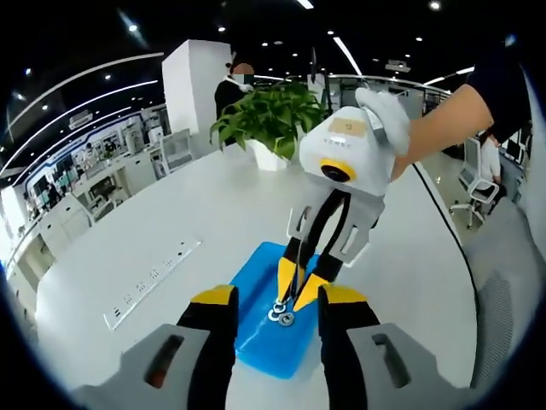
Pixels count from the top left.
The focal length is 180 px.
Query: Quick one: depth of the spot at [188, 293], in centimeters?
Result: The spot at [188, 293] sits about 25.1cm away.
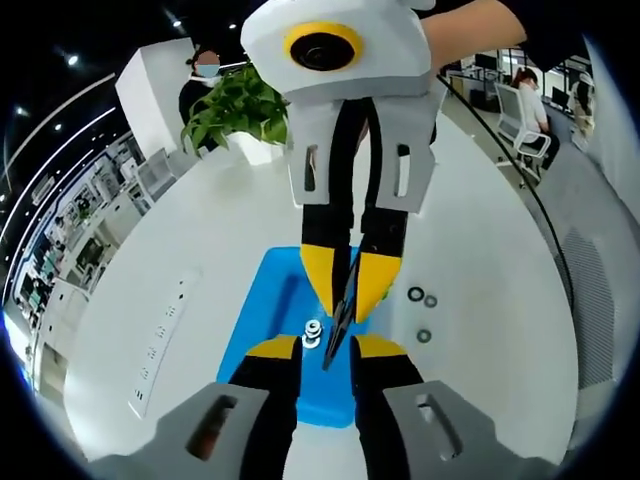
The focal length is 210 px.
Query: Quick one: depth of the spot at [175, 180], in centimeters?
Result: The spot at [175, 180] sits about 184.5cm away.
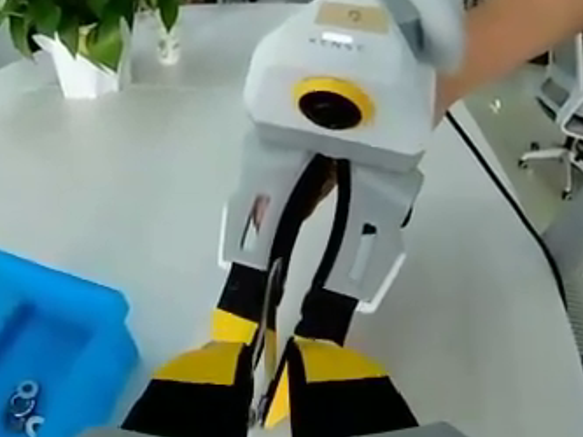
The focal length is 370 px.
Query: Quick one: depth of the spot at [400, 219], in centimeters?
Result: The spot at [400, 219] sits about 15.7cm away.
